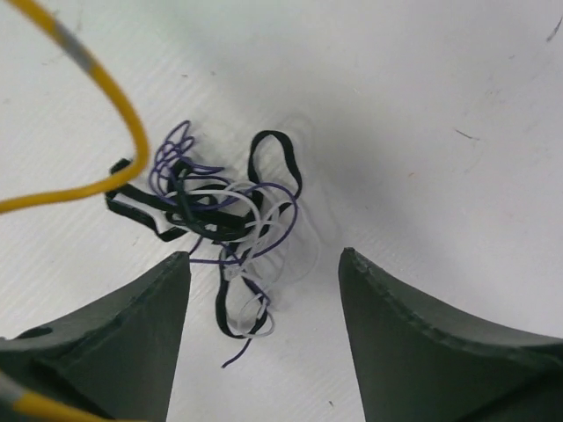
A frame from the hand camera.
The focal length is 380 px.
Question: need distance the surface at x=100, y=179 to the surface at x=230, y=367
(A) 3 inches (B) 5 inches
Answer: (B) 5 inches

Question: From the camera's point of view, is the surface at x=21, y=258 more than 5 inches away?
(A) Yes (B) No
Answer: (A) Yes

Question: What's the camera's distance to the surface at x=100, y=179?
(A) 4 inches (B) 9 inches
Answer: (B) 9 inches

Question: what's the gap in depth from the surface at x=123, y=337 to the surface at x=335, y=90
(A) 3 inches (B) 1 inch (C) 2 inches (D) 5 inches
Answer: (D) 5 inches

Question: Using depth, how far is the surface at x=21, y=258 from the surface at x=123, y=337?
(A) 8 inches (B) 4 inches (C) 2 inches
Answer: (A) 8 inches

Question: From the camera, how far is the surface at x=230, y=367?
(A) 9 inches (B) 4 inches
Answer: (A) 9 inches

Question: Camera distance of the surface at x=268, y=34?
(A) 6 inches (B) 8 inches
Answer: (B) 8 inches

